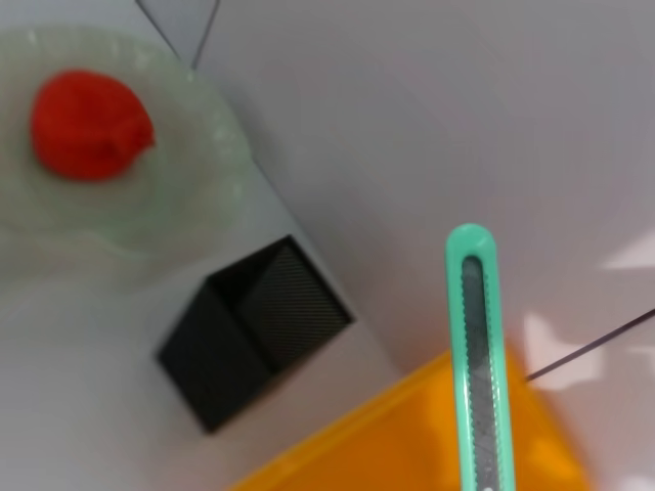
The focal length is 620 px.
1. Tell me by how much the spot at (x=33, y=21) is farther from the camera than the spot at (x=632, y=460). Tell me briefly.
The range offset of the spot at (x=33, y=21) beyond the spot at (x=632, y=460) is 14 centimetres.
2. distance camera the spot at (x=117, y=215)
Tell me briefly.
The distance from the camera to the spot at (x=117, y=215) is 47 centimetres.
3. Range to the spot at (x=361, y=100)? Tell me briefly.
Measured from the camera, the spot at (x=361, y=100) is 46 centimetres away.
